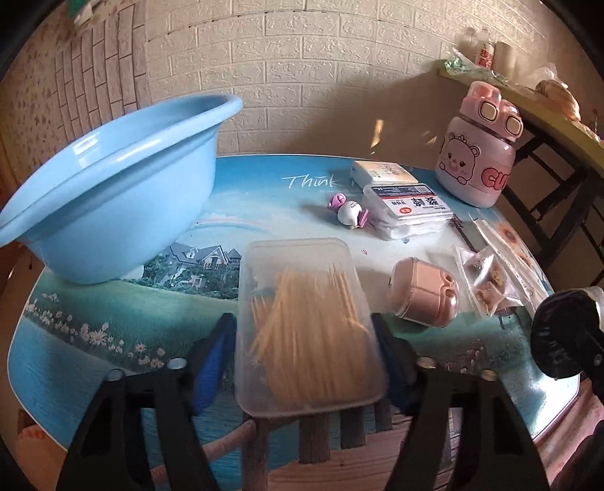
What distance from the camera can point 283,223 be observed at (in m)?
0.214

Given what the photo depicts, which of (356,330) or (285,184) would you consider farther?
(285,184)

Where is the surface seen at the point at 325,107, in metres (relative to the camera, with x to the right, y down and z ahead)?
(0.068, -0.435, 0.578)

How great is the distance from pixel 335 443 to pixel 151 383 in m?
0.085

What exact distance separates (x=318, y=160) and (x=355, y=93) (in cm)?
42.0

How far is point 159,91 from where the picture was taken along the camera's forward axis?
0.500 meters

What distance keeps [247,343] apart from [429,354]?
0.112m

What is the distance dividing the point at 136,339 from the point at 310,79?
27.06 inches

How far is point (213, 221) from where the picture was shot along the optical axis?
8.08 inches

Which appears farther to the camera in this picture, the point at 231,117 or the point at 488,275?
the point at 231,117

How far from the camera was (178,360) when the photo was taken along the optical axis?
7.2 cm

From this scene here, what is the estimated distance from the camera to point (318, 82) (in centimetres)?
51.8

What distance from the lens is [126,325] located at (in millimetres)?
118

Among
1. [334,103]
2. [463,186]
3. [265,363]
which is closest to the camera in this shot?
[265,363]

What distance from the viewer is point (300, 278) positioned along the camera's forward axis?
0.402ft

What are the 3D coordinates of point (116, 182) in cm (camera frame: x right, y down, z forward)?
(-8.6, -3.4, 7.8)

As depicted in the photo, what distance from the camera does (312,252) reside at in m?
0.137

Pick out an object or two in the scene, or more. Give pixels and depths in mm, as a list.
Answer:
- light blue plastic basin (110,196): 80 mm
- picture-printed bench (113,321): 118 mm
